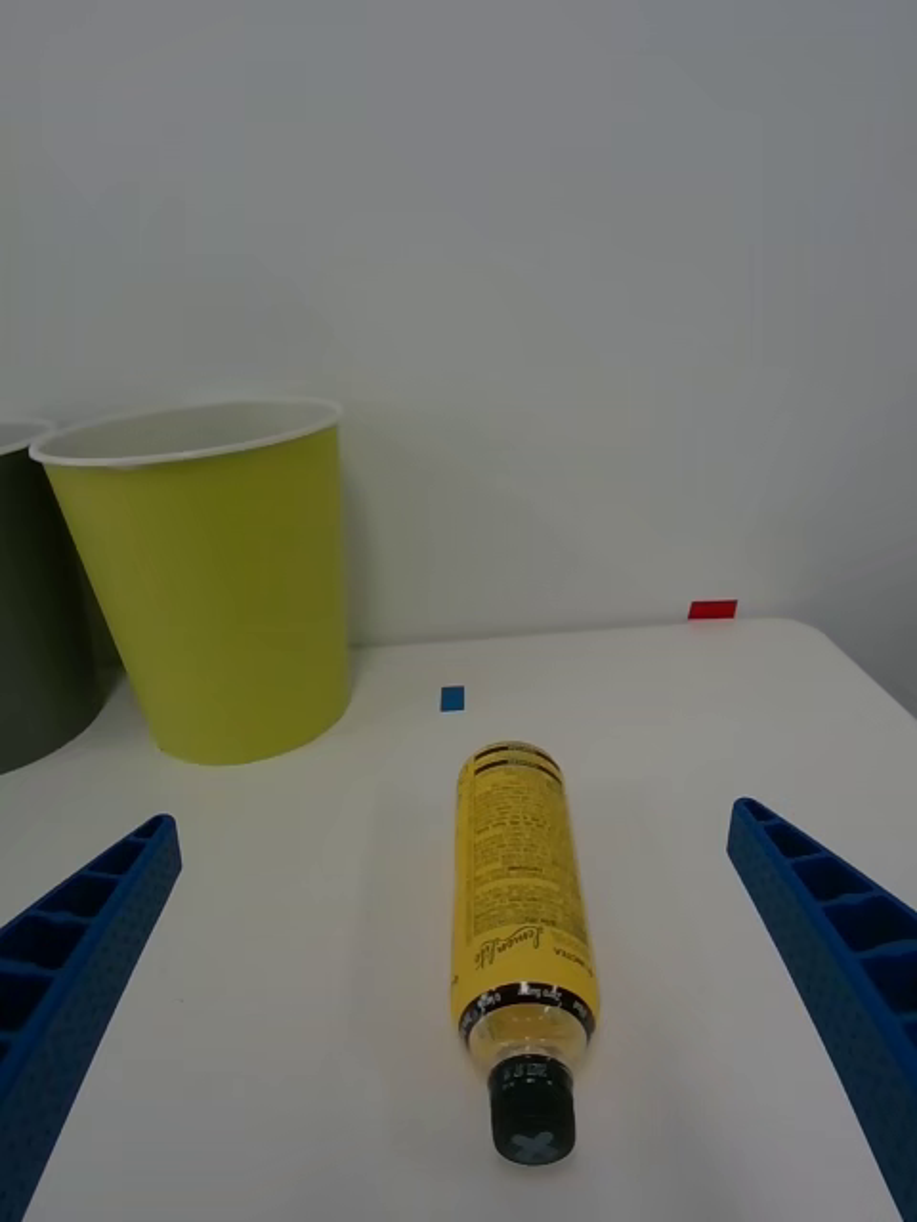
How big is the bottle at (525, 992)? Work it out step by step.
Physical span: about 20.4 cm
Edges: (525, 743), (525, 1163)
Apparent span = 1163 - 743 = 420 px
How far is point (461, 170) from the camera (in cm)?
53.2
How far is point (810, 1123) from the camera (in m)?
0.292
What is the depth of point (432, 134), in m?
0.521
